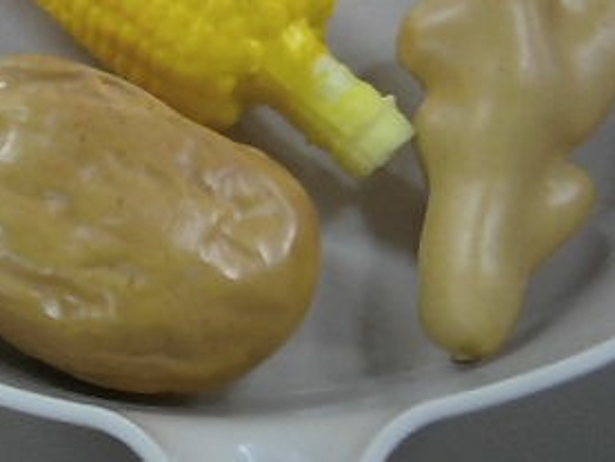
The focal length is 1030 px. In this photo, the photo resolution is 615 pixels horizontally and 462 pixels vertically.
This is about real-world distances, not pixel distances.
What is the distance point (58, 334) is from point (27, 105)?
44 millimetres

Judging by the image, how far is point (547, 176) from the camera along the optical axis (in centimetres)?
20.6

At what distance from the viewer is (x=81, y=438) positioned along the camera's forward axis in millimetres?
284

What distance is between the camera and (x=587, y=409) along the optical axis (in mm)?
289

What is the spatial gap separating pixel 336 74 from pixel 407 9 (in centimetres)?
4.4

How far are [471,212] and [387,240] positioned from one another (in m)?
0.044

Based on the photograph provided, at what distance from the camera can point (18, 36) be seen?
10.05 inches

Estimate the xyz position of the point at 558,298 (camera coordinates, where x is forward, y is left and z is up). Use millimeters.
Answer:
(247, -58, -16)

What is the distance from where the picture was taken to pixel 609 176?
0.823 feet

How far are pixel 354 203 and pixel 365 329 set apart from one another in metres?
0.030

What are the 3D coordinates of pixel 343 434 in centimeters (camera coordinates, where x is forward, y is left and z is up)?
(17.1, -0.6, -3.3)

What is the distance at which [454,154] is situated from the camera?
206mm

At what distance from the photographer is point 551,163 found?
8.12 inches

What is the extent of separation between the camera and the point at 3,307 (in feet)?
0.611

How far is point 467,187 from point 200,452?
0.077 m

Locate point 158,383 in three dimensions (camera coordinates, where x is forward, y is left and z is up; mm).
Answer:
(194, 28, -29)

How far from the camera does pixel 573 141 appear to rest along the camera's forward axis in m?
0.217
